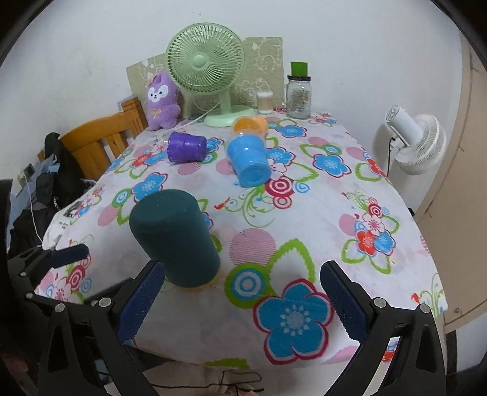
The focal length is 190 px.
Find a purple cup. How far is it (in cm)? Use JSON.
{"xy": [186, 147], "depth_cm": 36.1}
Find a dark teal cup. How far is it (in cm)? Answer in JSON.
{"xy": [173, 238], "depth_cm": 13.6}
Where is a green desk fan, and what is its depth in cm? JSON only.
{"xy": [205, 61], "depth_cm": 35.2}
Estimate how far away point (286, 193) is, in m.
0.297
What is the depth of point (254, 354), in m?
0.144
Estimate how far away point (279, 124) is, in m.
0.503
